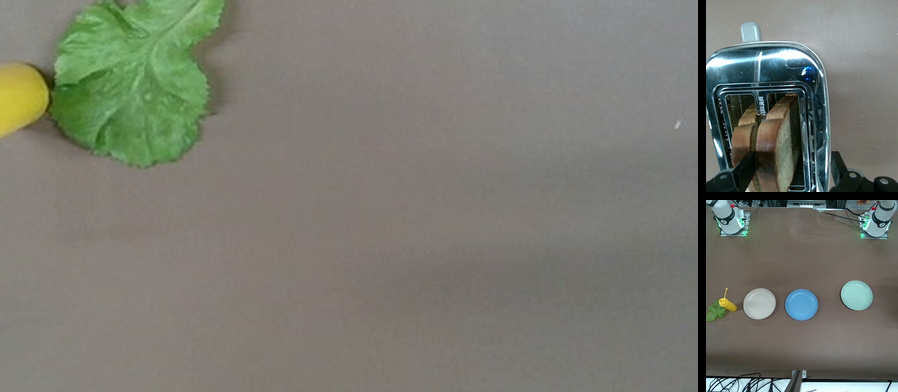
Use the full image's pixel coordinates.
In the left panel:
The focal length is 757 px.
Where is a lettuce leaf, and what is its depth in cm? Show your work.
Location: (139, 61)
Opposite edges: (65, 32), (204, 73)
Span in the image = √((204 − 65)² + (73 − 32)²) = 145 px
True span ≈ 10.1 cm
Distance from the camera = focal length × true span / span in the image = 757 × 10.1 / 145 = 52.7 cm
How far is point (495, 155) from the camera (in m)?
0.565
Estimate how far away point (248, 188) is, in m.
0.567
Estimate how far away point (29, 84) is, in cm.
51.3
